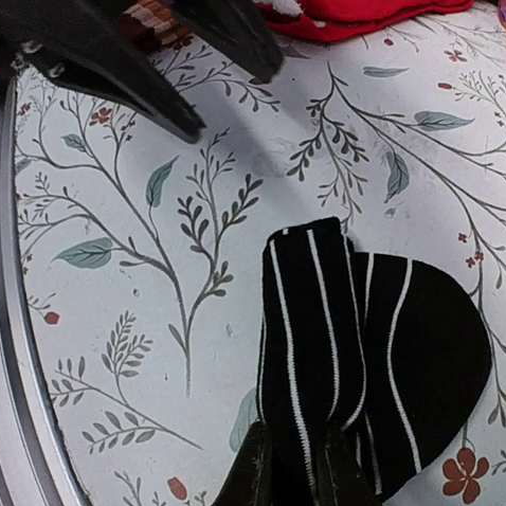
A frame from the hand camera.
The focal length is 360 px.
Figure out the distance from the fingertips to the floral cloth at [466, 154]. (Unit: centimeters) Leave out the unit.
13.5
